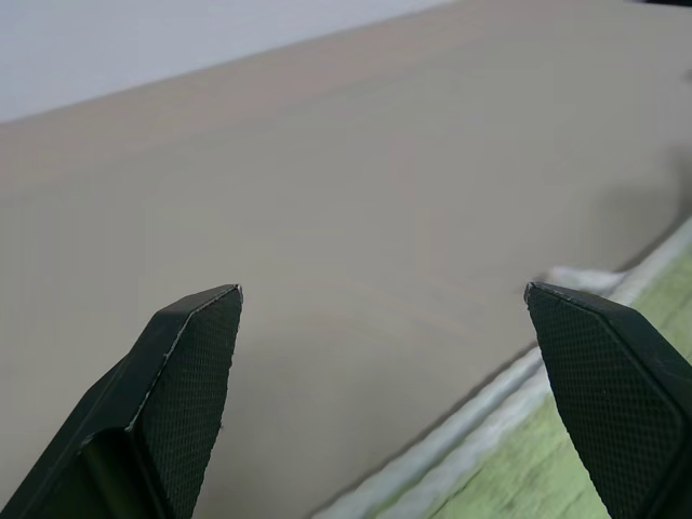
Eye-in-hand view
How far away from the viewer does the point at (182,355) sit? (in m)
Its depth is about 0.068 m.
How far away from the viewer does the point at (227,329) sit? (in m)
Its depth is about 0.092 m.
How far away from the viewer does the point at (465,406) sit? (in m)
Its depth is about 0.161 m.
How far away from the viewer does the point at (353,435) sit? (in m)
Its depth is about 0.154 m.
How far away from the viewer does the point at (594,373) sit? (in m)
Its depth is about 0.074 m.
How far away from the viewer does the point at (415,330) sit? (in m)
Its depth is about 0.190 m.
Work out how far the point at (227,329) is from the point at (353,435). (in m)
Around 0.084 m.
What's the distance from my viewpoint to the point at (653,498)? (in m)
About 0.060 m from the camera.
